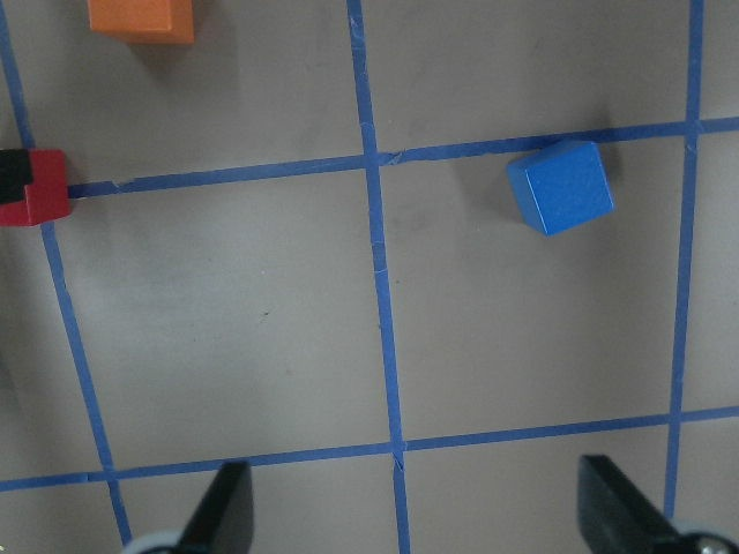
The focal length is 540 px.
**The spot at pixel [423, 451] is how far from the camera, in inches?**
I'd say 18.2 in.

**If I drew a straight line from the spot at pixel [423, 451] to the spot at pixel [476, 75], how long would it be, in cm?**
Close to 30.6 cm.

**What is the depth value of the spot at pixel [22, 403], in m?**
0.442 m, roughly.

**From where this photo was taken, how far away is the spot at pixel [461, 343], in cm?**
It's roughly 43.7 cm from the lens.

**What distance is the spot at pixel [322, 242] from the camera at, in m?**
Around 0.413 m.

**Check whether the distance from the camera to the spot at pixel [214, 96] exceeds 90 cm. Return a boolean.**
False

